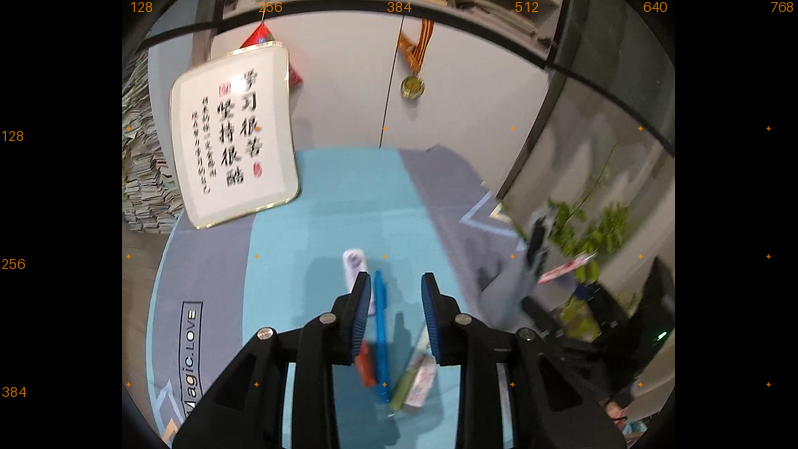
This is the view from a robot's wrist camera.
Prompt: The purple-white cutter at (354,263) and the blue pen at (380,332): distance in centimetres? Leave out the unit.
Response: 7.8

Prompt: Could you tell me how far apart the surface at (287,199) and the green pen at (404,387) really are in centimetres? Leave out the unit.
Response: 27.4

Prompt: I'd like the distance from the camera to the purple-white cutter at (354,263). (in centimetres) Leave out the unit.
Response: 22.0

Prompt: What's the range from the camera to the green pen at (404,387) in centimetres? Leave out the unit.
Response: 14.9

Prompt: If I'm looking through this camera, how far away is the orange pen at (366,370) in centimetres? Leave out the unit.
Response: 15.5

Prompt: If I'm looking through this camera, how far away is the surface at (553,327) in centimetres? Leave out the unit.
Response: 12.3

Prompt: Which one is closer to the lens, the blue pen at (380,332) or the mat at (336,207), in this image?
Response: blue pen

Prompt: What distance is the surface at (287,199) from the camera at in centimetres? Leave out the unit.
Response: 27.2

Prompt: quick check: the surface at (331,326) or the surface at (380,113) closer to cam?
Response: surface at (331,326)

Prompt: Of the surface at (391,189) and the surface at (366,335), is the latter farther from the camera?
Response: no

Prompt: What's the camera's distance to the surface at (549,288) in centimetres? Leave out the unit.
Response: 17.4

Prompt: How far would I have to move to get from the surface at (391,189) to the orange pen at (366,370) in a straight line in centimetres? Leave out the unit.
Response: 25.9

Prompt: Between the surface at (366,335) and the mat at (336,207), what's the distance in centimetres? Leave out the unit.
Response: 17.6

